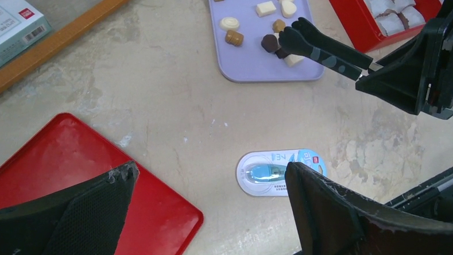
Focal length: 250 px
The small white box near column 15, row 23 is positioned to the gripper's left.
The distance separating the lilac plastic tray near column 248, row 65 from the fingertips is thirty-three centimetres.
Counting only the direction the gripper points, the small white box near column 15, row 23 is ahead of the jaw tips by twenty-two centimetres.
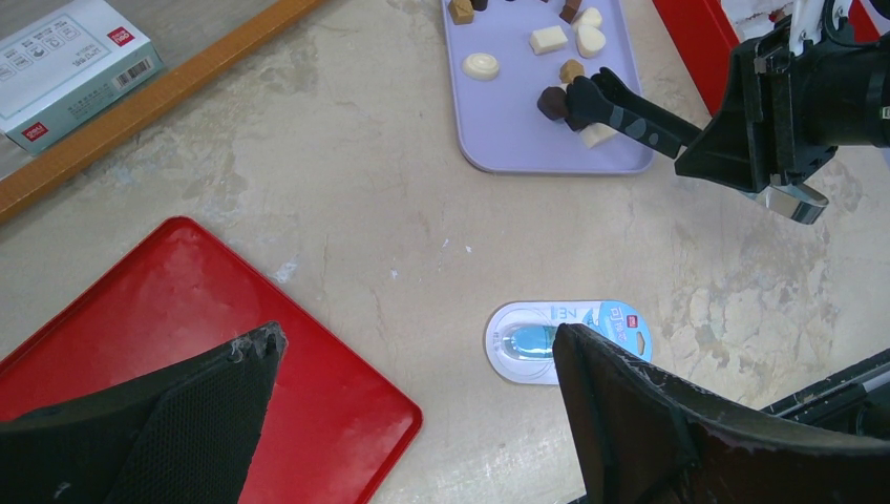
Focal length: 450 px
The small white box near column 79, row 58 is positioned to the gripper's left.
The distance separating the lilac plastic tray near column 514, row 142 from the fingertips is thirty-three centimetres.
Counting only the direction the gripper points, the small white box near column 79, row 58 is ahead of the jaw tips by twenty-three centimetres.
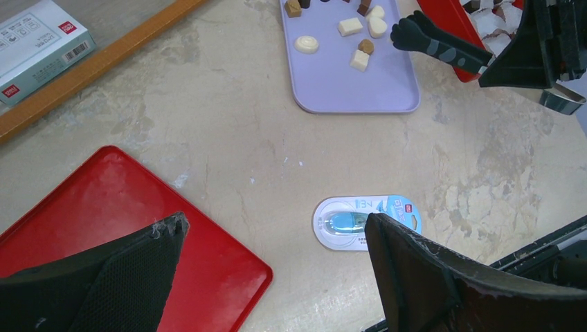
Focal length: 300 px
The lilac plastic tray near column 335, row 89 is positioned to the gripper's right.
The distance separating the small white box near column 46, row 41 from the fingertips is thirty-four centimetres.
Counting only the direction the gripper points, the lilac plastic tray is ahead of the jaw tips by thirty-one centimetres.
